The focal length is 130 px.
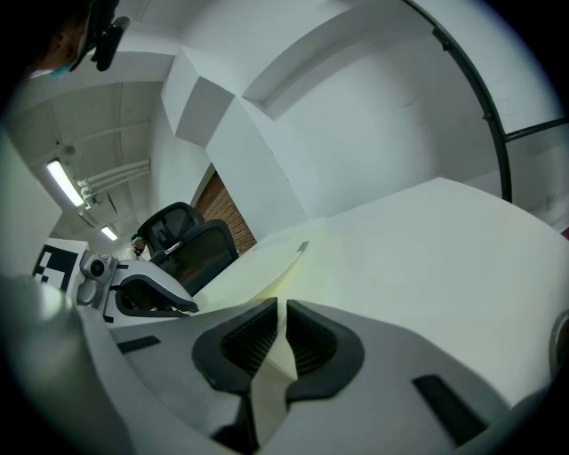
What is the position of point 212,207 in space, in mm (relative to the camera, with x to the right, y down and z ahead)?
(-729, -236, 1275)

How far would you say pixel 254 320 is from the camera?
0.248 feet

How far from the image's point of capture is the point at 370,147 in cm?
46.5

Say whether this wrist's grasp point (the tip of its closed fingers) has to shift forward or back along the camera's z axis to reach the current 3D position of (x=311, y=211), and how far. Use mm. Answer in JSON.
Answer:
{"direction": "forward", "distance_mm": 496}

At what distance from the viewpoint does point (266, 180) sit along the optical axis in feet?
1.968

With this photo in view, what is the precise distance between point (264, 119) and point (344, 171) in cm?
46.7

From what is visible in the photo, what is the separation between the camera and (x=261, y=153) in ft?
1.783

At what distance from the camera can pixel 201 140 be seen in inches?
25.81

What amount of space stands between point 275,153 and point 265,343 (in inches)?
23.93

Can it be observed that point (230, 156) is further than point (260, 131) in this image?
Yes

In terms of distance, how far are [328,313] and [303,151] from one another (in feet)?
2.336

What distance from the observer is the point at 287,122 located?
58.2cm

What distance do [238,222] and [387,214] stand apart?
110.8 centimetres

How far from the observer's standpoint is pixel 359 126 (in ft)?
1.462

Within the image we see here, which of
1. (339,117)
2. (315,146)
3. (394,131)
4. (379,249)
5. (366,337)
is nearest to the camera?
(366,337)

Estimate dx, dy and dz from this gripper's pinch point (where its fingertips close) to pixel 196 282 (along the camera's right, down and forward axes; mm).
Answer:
(-460, 224, 515)

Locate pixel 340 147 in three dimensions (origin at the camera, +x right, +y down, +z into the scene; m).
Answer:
(0.255, -0.381, 0.529)

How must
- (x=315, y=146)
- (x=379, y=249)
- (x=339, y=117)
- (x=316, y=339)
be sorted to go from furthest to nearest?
(x=315, y=146), (x=339, y=117), (x=379, y=249), (x=316, y=339)

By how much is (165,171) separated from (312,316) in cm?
212.8

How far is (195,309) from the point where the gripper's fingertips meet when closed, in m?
0.095

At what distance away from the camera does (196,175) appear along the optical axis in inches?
38.41

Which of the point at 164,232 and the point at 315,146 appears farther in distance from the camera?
the point at 315,146

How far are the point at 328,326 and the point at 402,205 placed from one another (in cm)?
37.0

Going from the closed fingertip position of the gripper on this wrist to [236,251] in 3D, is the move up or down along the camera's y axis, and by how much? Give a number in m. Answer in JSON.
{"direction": "down", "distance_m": 0.060}

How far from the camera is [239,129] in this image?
0.537 metres

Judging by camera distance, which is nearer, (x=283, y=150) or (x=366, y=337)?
(x=366, y=337)

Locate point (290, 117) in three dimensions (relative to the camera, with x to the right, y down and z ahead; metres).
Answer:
(0.032, -0.574, 0.565)
